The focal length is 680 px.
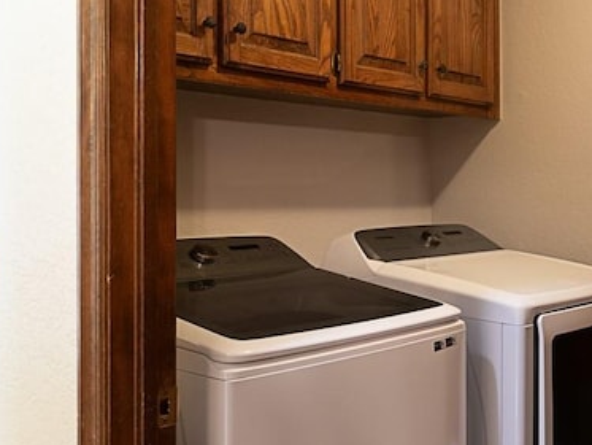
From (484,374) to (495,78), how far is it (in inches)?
47.3

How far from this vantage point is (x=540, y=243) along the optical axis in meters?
2.32

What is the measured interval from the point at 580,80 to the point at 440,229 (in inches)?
27.1

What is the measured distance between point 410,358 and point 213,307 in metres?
0.41

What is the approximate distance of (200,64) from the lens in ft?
5.54

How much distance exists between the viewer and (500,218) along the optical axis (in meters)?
2.43

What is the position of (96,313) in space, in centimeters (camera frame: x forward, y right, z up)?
(96, -27, -12)

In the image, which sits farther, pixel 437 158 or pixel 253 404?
pixel 437 158

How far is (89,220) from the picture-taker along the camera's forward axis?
96 centimetres

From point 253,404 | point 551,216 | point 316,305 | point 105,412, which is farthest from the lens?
point 551,216

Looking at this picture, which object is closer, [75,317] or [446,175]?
[75,317]

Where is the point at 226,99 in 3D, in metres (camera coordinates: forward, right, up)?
(2.09, -0.21, 0.38)

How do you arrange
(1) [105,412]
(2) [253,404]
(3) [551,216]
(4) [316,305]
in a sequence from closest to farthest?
(1) [105,412]
(2) [253,404]
(4) [316,305]
(3) [551,216]

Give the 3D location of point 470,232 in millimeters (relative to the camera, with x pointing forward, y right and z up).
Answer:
(2382, 624, -37)

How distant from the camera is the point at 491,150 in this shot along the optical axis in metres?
2.45

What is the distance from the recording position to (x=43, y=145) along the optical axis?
1069 mm

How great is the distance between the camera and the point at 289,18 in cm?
182

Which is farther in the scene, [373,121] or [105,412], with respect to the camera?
[373,121]

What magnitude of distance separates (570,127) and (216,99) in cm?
117

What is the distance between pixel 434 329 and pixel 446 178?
4.18 ft

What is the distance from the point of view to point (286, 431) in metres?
1.18

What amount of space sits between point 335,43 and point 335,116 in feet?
1.47

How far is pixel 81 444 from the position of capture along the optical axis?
1.00m
